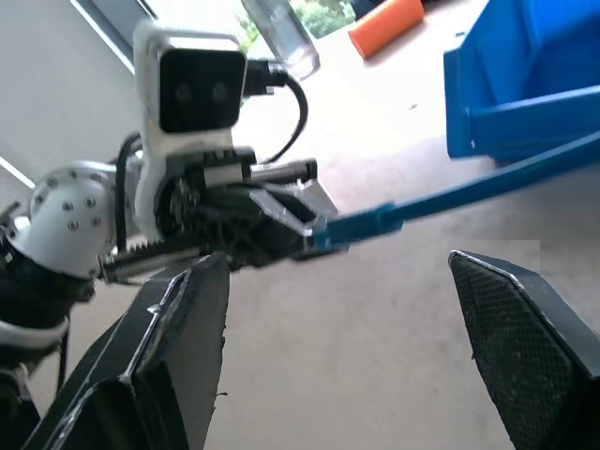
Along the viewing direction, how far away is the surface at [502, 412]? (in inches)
3.0 in
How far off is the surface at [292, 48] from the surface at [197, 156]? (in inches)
22.0 in
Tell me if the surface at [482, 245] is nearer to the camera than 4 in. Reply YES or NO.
NO
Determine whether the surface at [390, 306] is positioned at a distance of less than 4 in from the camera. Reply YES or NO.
NO
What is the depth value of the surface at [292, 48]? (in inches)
25.8 in
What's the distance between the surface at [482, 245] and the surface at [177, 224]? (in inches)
6.4 in
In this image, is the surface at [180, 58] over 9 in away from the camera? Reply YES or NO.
NO
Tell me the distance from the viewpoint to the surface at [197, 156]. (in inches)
6.9 in
